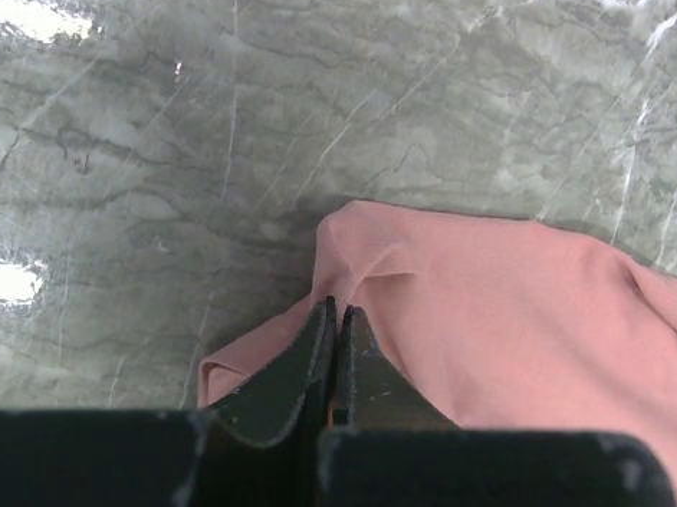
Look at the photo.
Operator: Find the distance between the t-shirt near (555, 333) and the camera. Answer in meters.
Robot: 0.247 m.
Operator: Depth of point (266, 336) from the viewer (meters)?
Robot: 0.195 m.
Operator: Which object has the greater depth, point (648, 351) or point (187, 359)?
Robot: Point (648, 351).
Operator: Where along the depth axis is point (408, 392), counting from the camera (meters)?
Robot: 0.088 m.
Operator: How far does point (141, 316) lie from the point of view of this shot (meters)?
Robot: 0.184 m.
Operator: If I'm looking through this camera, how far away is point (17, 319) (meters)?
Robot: 0.172 m.
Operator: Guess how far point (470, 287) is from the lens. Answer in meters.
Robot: 0.225 m.
